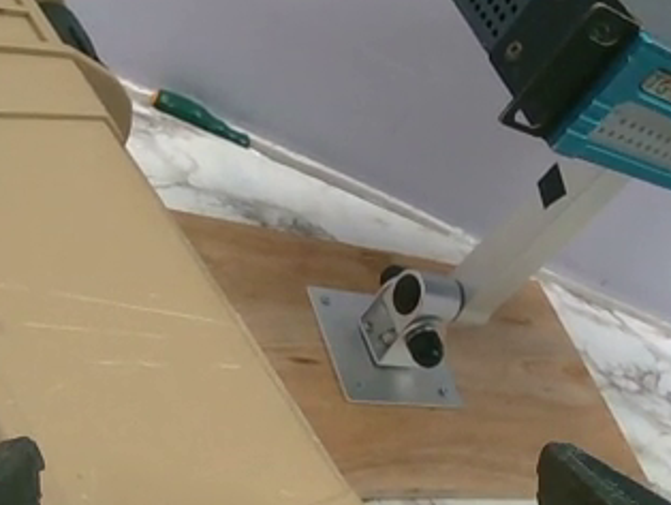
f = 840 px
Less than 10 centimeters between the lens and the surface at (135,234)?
no

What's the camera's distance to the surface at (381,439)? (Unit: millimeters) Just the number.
531

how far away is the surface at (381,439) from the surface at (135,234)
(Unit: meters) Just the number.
0.327

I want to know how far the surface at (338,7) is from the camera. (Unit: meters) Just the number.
0.684

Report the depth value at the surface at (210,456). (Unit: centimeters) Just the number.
19.8

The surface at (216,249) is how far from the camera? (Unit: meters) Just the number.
0.585

